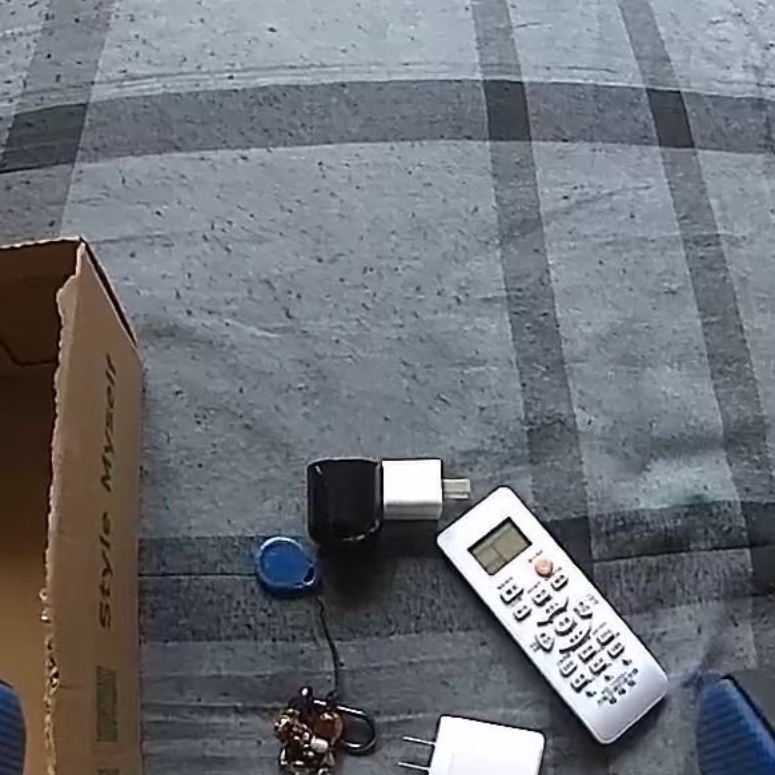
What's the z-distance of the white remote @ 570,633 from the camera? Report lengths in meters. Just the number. 0.385
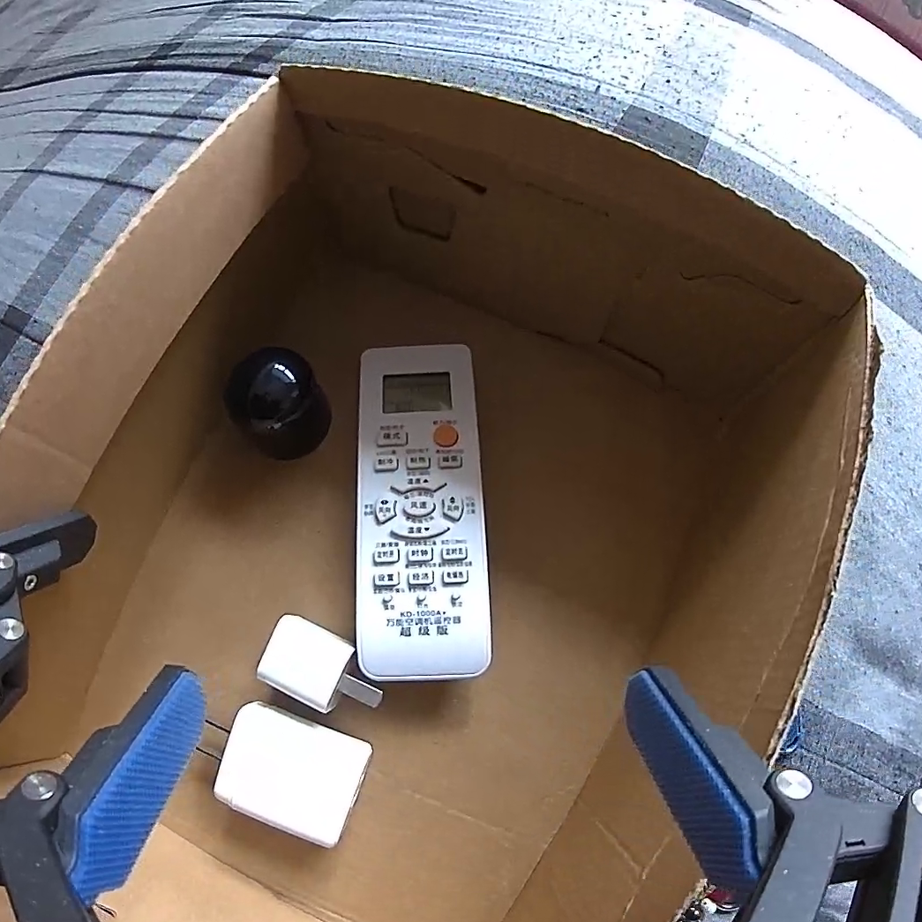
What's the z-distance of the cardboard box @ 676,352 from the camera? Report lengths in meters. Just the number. 0.202
